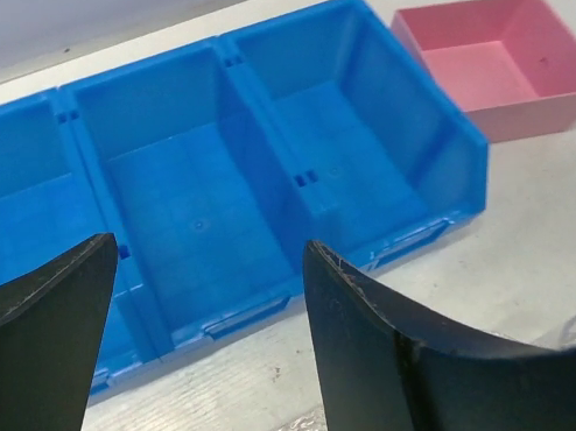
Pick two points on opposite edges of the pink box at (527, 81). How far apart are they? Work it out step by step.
Actual span ≈ 18.1 cm
Edges: (457, 3), (568, 127)
Span in pixels = √((568 - 457)² + (127 - 3)²) = 166 px
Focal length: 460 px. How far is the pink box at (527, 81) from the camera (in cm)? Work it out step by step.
Depth = focal length × actual span / span in pixels = 460 × 18.1 / 166 = 50.2 cm
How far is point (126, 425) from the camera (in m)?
0.369
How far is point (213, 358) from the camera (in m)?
0.393
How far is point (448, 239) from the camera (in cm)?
44.4
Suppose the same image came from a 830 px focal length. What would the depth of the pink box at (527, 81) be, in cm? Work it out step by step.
Depth = focal length × actual span / span in pixels = 830 × 18.1 / 166 = 90.5 cm
